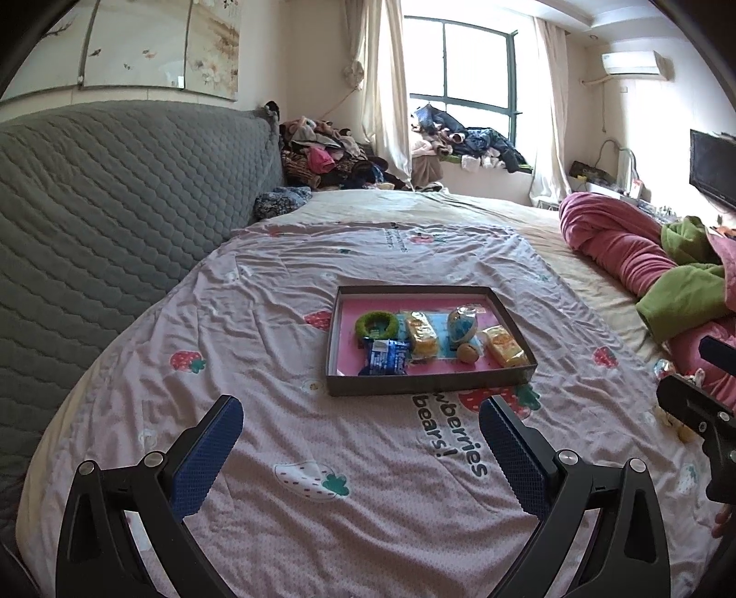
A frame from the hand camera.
Estimate how far from the lens the spot at pixel 453,430 is. Give it in cm.
roughly 31.2 cm
Estimate how far from the lens the spot at pixel 234,192 is. Give it in cm.
roughly 100.9 cm
Estimate how far from the lens the spot at pixel 577,274 is. Give it in cm.
roughly 67.7 cm
Estimate how far from the lens the spot at pixel 365,302 is. Give it in cm.
roughly 53.7 cm
Estimate how far from the lens the spot at pixel 306,449 is. Give it in cm.
roughly 28.7 cm
Estimate how far from the lens the spot at pixel 290,188 is. Give it in cm.
roughly 144.0 cm
